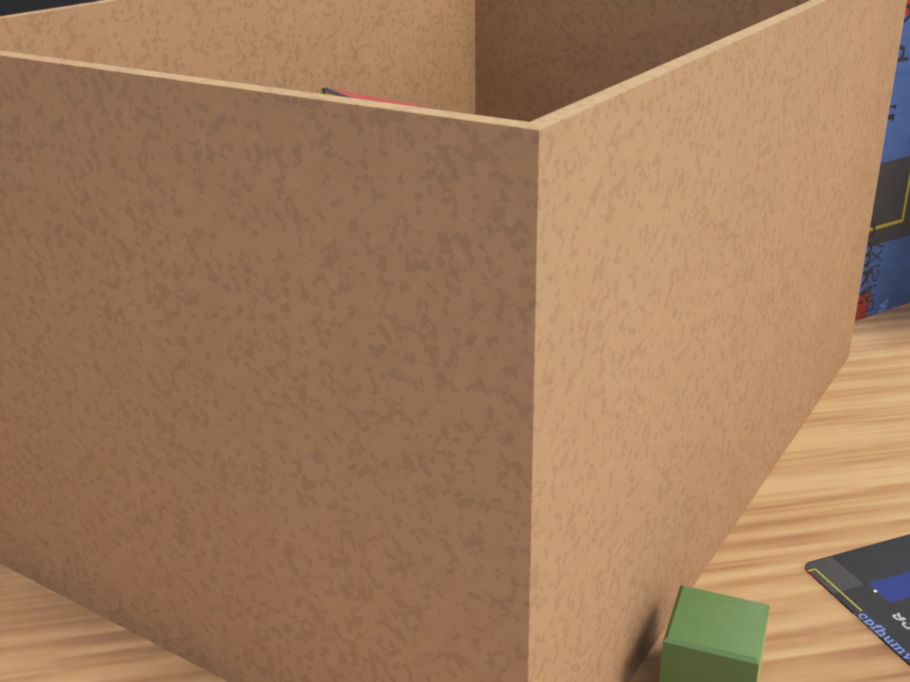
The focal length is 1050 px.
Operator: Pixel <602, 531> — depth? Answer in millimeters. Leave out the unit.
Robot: 249
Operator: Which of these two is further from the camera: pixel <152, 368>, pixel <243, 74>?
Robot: pixel <243, 74>
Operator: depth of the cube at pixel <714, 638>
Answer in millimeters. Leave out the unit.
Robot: 275
